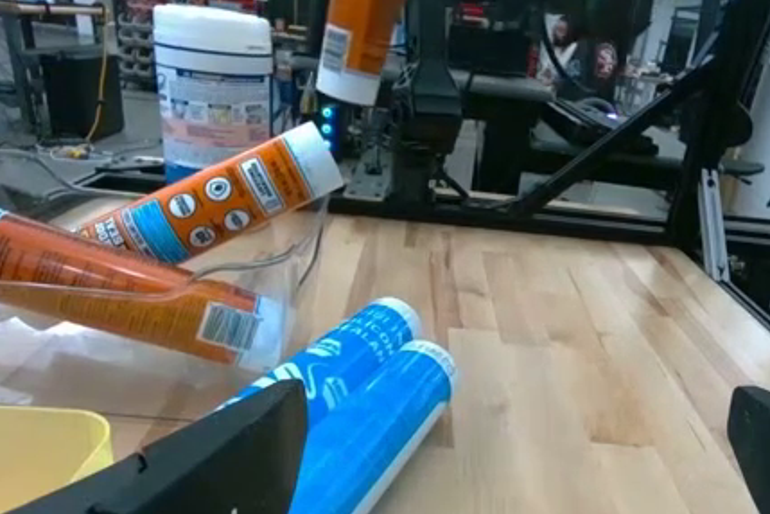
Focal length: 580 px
Would the NumPy slice img[:, img.shape[1] // 2:] include the orange label at x=27, y=254?
no
Suppose a robot must pull the orange label at x=27, y=254, not push it, so it ends up further off-centre in the image. Which side of the orange label at x=27, y=254 should the gripper hold, left or right?
left
